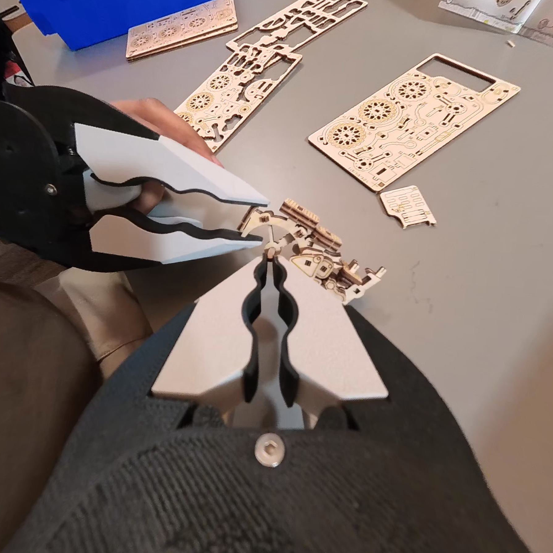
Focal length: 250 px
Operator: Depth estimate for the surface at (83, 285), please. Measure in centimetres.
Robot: around 30.4 cm
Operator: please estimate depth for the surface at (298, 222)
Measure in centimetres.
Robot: around 14.3 cm
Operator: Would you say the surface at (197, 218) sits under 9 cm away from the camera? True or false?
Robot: false
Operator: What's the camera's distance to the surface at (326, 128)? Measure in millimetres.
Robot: around 238 mm
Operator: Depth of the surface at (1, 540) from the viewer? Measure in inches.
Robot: around 5.1 in
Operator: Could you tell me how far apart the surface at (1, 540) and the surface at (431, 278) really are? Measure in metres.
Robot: around 0.292 m
